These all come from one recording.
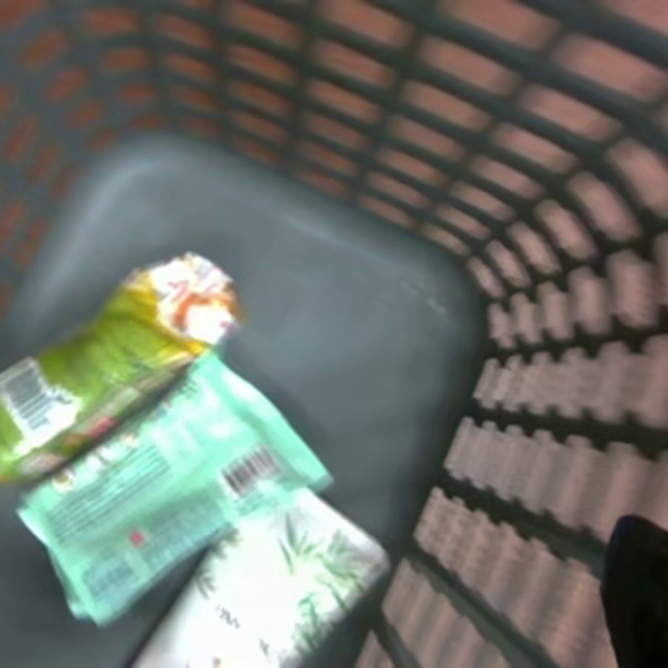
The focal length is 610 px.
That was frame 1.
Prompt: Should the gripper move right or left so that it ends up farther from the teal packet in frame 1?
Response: right

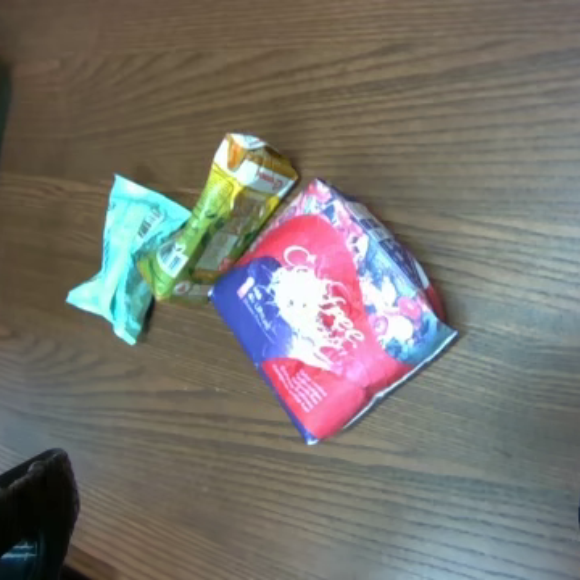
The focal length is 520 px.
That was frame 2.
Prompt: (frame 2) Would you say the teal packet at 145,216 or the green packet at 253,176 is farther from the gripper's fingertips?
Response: the teal packet

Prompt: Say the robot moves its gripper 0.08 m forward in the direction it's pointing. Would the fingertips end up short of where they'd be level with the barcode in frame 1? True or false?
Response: true

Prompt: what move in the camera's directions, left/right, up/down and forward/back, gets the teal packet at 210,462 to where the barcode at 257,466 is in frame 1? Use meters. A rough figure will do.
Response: right: 0.02 m, then down: 0.00 m, then forward: 0.00 m

